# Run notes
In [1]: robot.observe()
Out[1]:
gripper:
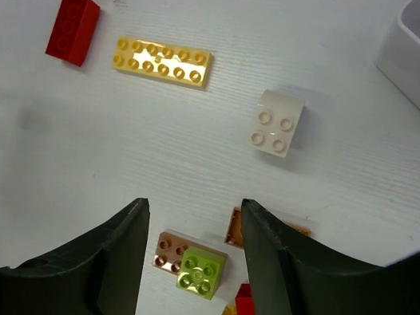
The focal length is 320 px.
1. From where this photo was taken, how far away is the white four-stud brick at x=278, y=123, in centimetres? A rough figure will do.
23 centimetres
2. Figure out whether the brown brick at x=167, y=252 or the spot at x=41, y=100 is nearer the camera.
the brown brick at x=167, y=252
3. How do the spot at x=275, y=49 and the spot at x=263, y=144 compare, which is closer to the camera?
the spot at x=263, y=144
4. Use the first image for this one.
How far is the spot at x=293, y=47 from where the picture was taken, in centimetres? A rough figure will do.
27 centimetres
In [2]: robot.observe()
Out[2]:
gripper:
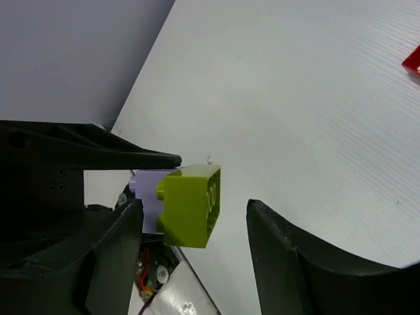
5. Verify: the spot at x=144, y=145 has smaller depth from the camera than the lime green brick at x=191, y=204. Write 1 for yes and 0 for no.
0
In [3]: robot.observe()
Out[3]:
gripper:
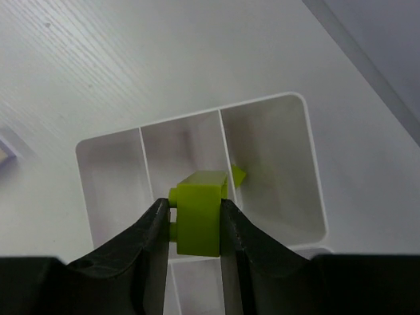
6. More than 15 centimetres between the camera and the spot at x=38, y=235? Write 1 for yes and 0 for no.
1
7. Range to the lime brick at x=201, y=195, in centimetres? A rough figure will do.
13 centimetres
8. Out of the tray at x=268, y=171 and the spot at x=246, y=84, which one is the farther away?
the spot at x=246, y=84
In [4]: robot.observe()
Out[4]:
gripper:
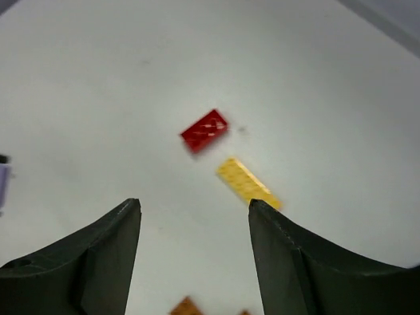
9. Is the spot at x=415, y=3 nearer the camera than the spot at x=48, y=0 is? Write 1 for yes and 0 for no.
1
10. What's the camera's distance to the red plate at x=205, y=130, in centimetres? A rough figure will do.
44 centimetres
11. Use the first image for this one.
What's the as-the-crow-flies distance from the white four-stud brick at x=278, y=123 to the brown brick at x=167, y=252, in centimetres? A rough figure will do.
15 centimetres
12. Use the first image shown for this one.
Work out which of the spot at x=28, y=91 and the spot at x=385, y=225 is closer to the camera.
the spot at x=385, y=225
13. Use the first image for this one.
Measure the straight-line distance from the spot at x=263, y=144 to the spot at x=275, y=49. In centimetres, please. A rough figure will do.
9 centimetres
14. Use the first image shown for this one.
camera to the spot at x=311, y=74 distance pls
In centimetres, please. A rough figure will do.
26 centimetres
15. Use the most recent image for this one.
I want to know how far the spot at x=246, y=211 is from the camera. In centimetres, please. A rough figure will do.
42 centimetres
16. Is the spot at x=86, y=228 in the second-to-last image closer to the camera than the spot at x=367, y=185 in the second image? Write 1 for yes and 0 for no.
1
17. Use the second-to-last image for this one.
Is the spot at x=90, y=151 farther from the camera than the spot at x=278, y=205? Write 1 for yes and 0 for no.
1
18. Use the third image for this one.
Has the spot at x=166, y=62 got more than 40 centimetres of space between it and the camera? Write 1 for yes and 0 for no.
0
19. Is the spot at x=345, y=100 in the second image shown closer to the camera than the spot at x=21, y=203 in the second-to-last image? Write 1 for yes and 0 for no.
0
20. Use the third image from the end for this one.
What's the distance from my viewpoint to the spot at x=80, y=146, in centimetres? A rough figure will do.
16 centimetres
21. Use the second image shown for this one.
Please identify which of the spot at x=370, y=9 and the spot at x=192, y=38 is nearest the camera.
the spot at x=370, y=9
